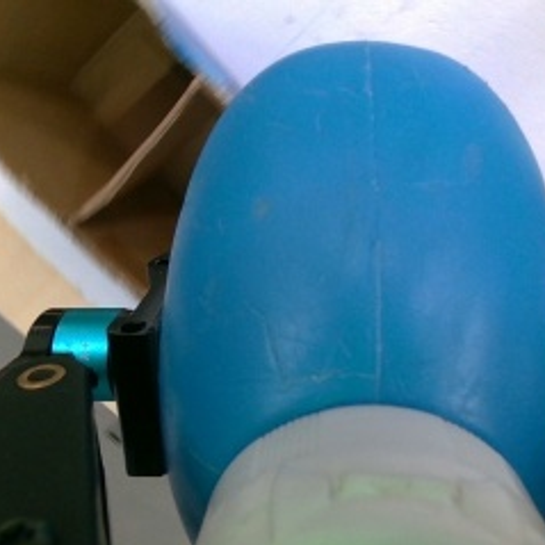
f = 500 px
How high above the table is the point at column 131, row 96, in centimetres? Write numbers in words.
zero centimetres
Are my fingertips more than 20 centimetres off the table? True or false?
true
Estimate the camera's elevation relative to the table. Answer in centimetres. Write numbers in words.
forty centimetres
